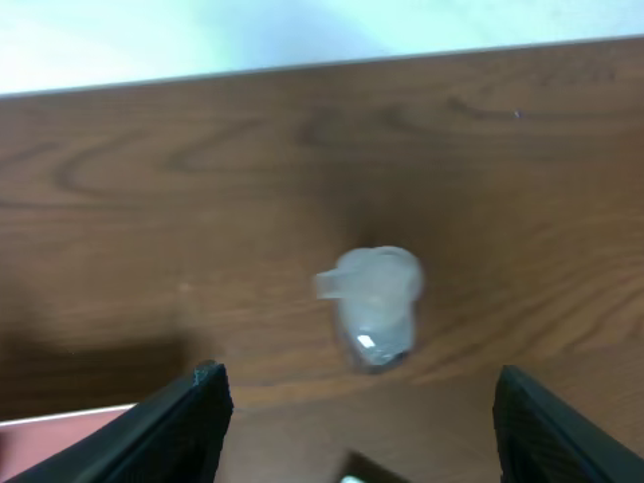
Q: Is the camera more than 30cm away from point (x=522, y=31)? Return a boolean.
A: true
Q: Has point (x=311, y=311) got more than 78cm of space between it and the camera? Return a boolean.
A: false
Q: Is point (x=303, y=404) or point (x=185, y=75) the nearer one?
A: point (x=303, y=404)
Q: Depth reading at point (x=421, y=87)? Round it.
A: 48cm
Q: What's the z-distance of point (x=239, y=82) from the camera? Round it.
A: 48cm
